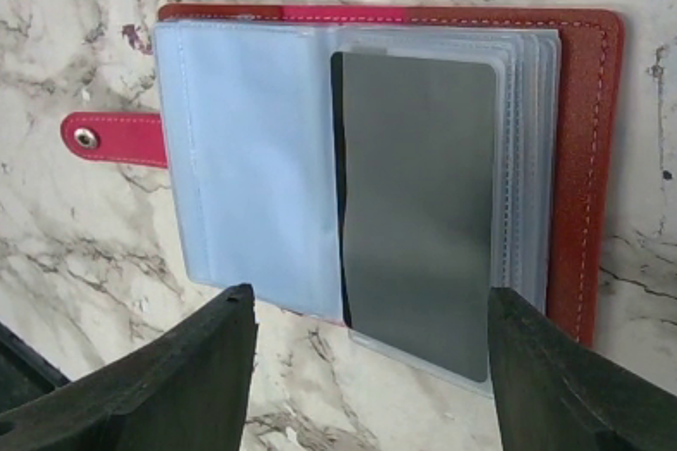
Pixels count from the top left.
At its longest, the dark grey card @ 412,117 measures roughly 3.3 inches.
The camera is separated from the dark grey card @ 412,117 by 6.8 inches.
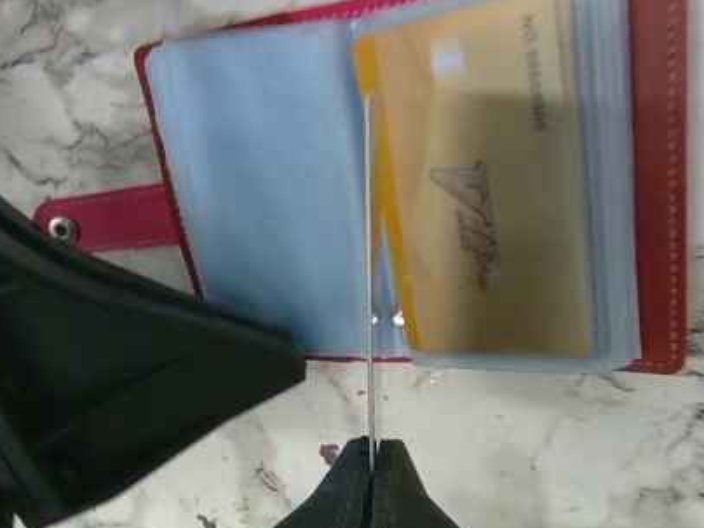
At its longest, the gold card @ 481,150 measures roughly 3.3 inches.
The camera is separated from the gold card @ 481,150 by 6.5 inches.
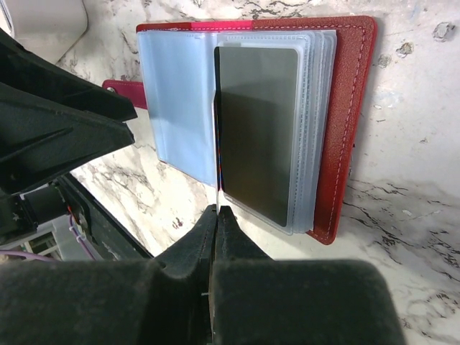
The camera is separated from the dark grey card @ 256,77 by 5.0 inches.
